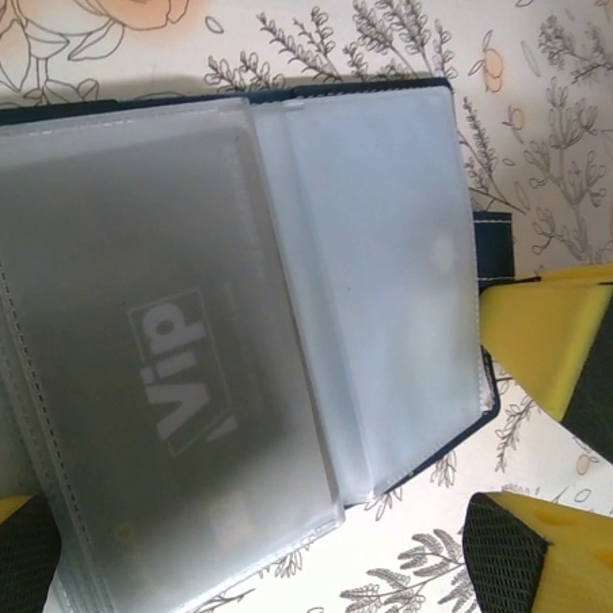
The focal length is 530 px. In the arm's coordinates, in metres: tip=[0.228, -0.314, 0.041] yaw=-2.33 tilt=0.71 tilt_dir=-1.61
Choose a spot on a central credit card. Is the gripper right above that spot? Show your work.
Central credit card: pixel (163, 407)
Going straight down, the gripper lands at: (218, 497)
Gap right in the picture ≈ -0.012 m
Gap up in the picture ≈ 0.020 m
Picture right, in the arm's axes = (cos(yaw), sin(yaw)) = (cos(-2.33), sin(-2.33)) = (-0.688, -0.725)
Picture up, in the arm's axes = (-sin(yaw), cos(yaw)) = (0.725, -0.688)
Move = gap right × picture right + gap up × picture up = -0.012 × (-0.688, -0.725) + 0.020 × (0.725, -0.688) = (0.023, -0.005) m
New position = tip + move = (0.228, -0.314) + (0.023, -0.005) = (0.251, -0.319) m
Distance to move = √(0.023² + (-0.005)²) = 0.024 m
Lined up (within 0.02 m)? 0.024 ≥ 0.02, so no
